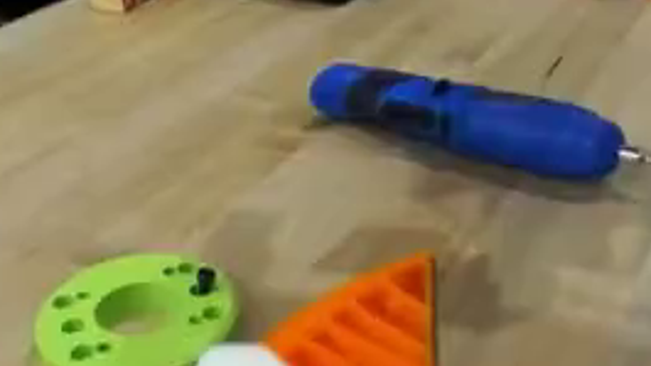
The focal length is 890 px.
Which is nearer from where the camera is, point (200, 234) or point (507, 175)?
point (200, 234)

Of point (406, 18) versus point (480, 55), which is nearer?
point (480, 55)

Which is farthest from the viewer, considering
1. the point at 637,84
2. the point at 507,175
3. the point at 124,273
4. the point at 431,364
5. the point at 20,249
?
the point at 637,84

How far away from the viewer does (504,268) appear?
0.464 m

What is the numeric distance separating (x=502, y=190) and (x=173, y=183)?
0.197 metres

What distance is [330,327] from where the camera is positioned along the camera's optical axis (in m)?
0.169

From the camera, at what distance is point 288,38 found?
73.5cm

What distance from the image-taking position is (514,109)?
1.737 ft

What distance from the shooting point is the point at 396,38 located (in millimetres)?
734

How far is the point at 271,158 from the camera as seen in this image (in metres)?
0.568

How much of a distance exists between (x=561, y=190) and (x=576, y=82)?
0.517 ft

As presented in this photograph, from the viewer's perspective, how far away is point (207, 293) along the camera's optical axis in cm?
42.5

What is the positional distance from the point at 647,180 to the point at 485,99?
114mm

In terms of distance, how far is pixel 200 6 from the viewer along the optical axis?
796 millimetres

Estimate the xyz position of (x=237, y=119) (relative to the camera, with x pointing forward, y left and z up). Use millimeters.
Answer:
(614, 58, 42)

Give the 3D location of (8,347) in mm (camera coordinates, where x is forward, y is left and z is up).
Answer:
(426, 144, -76)

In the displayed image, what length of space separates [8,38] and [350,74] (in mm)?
305

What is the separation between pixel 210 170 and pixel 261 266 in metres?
0.106

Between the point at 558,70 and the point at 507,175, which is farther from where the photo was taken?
the point at 558,70

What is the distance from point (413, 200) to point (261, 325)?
0.137 m

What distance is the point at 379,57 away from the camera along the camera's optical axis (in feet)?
2.297

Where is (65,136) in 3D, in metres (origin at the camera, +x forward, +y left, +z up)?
(0.598, 0.165, 0.029)

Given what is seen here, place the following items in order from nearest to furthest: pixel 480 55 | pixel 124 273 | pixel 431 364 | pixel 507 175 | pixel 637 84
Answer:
pixel 431 364, pixel 124 273, pixel 507 175, pixel 637 84, pixel 480 55
